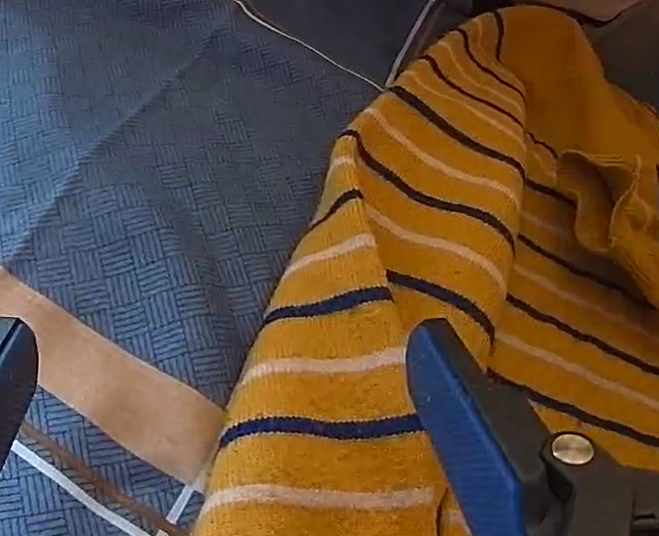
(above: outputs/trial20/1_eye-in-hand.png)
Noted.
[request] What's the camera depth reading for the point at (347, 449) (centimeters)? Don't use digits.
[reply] Sixteen centimetres.
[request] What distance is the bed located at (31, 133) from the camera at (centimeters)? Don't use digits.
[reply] Twenty centimetres.
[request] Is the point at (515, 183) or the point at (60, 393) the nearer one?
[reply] The point at (60, 393).
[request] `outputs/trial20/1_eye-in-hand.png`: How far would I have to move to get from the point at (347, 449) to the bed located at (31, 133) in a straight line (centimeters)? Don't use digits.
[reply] Sixteen centimetres.
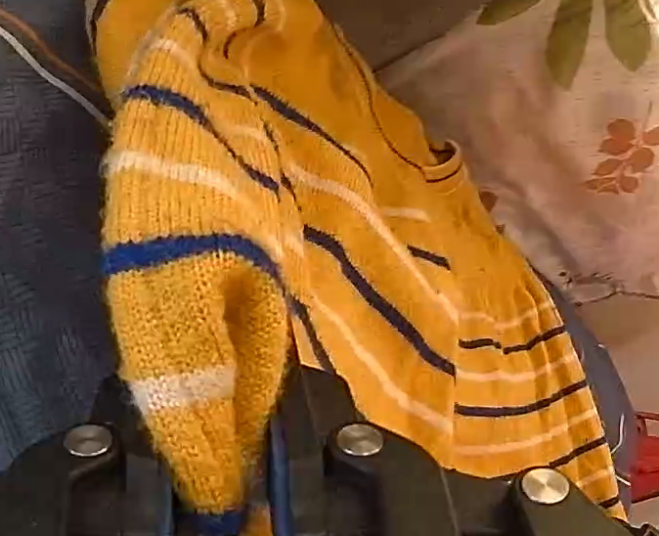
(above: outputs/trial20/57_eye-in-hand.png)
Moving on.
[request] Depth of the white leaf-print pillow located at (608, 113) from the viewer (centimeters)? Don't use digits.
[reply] Thirty-nine centimetres.
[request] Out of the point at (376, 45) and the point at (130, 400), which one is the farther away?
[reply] The point at (376, 45).
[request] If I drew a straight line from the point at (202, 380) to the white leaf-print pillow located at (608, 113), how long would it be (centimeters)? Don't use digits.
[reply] Thirty-nine centimetres.
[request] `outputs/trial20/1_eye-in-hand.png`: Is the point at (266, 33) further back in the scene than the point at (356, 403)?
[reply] Yes.
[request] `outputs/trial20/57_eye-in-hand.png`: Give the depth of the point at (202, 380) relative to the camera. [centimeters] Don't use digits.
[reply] Nine centimetres.
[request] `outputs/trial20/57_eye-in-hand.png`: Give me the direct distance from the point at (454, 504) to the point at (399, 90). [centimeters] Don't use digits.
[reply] Thirty-eight centimetres.
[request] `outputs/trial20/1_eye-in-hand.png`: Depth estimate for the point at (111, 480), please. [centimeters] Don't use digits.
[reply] Fifteen centimetres.
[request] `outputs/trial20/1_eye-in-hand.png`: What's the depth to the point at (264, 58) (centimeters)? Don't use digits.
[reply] Twenty-seven centimetres.
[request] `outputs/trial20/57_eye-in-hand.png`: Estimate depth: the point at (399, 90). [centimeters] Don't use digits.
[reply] Forty-two centimetres.
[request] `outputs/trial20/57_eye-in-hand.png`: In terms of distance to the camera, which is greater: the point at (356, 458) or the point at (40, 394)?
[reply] The point at (40, 394).
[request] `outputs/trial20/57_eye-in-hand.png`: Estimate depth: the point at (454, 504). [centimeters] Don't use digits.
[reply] Eight centimetres.
